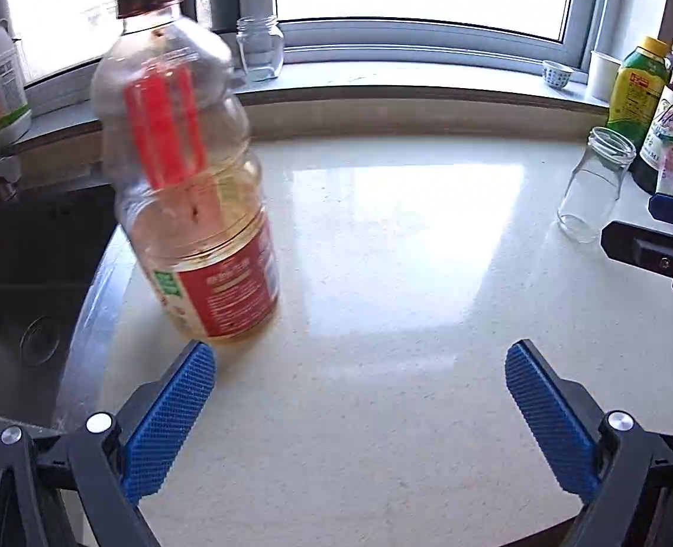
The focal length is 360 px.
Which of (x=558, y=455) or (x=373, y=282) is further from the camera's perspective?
(x=373, y=282)

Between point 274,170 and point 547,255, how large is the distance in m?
0.328

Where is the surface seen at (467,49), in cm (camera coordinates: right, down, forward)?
(24.3, -42.2, 56.3)

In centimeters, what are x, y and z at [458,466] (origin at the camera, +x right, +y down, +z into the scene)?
(7.7, 12.8, 20.5)

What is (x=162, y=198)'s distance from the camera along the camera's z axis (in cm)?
17.0

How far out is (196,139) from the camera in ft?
0.529

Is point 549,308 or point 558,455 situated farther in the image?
point 549,308

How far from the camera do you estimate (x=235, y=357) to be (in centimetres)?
26.4

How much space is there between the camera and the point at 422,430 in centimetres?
22.5

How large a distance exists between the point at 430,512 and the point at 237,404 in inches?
5.82

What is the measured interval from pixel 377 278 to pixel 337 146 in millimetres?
229

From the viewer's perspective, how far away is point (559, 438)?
7.1 cm

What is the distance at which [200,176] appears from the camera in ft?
0.563

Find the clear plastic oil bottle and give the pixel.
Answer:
(188, 170)

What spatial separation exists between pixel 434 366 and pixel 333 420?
8.4 centimetres

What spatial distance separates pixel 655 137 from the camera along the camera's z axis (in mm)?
358

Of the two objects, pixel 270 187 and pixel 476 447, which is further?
pixel 270 187

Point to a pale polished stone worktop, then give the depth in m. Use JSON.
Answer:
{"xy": [418, 294], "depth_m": 0.301}

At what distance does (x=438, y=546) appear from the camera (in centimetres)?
17.0
